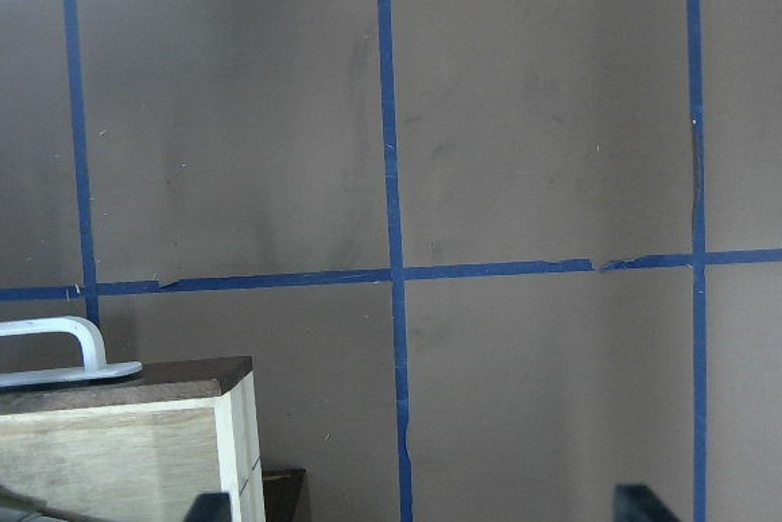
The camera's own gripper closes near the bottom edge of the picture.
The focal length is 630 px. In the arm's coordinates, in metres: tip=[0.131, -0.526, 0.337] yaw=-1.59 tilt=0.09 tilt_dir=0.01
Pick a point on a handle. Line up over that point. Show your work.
Handle: at (70, 325)
Where the gripper would land: (392, 341)
Offset right in the picture ≈ -0.201 m
Offset up in the picture ≈ 0.028 m
Picture right, in the arm's axes = (cos(yaw), sin(yaw)) = (cos(-1.59), sin(-1.59)) = (-0.019, -1.000)
Picture up, in the arm's axes = (-sin(yaw), cos(yaw)) = (1.000, -0.019)
Move = offset right × picture right + offset up × picture up = -0.201 × (-0.019, -1.000) + 0.028 × (1.000, -0.019) = (0.032, 0.200) m
Target = tip + move = (0.131, -0.526) + (0.032, 0.200) = (0.163, -0.326) m
Distance to move = √(0.032² + 0.200²) = 0.203 m
Lined up before the move (within 0.02 m)? 0.203 ≥ 0.02, so no
